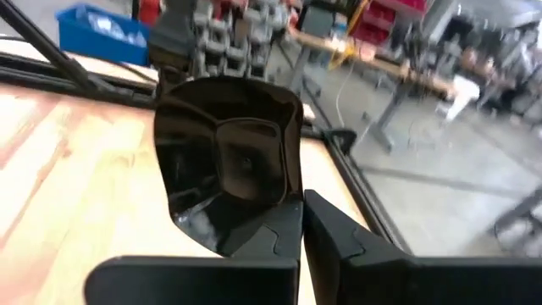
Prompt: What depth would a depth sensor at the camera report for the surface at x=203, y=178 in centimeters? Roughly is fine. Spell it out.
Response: Fourteen centimetres

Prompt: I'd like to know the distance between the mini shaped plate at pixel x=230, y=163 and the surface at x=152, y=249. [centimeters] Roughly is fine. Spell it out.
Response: Twenty-five centimetres

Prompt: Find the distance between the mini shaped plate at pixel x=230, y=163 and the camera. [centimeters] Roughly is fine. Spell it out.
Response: Thirteen centimetres

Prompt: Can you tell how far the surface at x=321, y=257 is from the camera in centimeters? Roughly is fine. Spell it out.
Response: Eight centimetres

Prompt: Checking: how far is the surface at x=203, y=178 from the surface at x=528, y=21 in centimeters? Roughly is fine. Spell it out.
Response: Six hundred thirty-one centimetres

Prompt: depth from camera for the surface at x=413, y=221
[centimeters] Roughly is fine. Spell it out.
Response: Two hundred two centimetres

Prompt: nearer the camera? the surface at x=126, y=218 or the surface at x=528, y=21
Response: The surface at x=126, y=218

